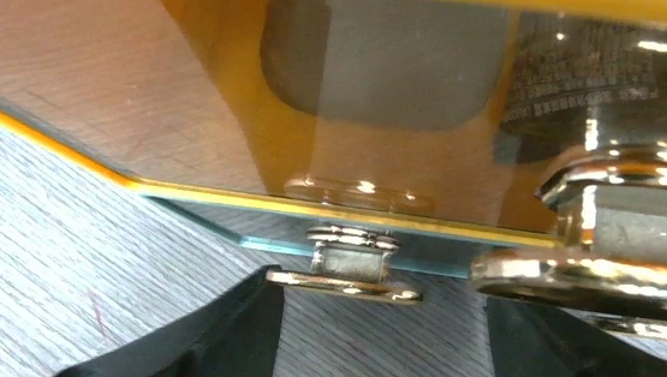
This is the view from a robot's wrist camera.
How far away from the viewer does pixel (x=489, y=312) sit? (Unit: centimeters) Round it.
14 cm.
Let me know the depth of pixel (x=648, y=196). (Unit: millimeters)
52 mm.
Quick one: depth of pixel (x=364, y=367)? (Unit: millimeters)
161 mm.
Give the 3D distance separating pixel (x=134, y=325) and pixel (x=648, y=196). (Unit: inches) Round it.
6 in.
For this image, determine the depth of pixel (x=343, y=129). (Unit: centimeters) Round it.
6 cm.
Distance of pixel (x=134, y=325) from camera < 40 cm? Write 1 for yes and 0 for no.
1
